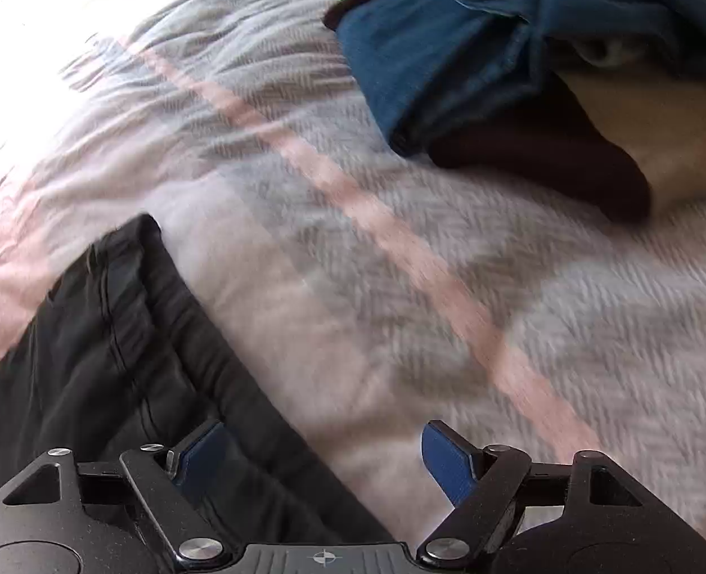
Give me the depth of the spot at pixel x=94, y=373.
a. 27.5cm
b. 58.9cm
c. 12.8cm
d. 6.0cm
a
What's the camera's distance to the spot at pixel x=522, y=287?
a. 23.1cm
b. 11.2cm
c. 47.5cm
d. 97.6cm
a
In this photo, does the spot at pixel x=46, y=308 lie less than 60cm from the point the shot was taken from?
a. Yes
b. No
a
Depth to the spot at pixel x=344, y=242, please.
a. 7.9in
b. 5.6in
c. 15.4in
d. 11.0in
d
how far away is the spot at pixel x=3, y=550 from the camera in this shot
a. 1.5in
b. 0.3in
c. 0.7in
a
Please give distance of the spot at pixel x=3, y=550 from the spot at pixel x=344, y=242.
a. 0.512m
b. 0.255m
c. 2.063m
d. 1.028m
b
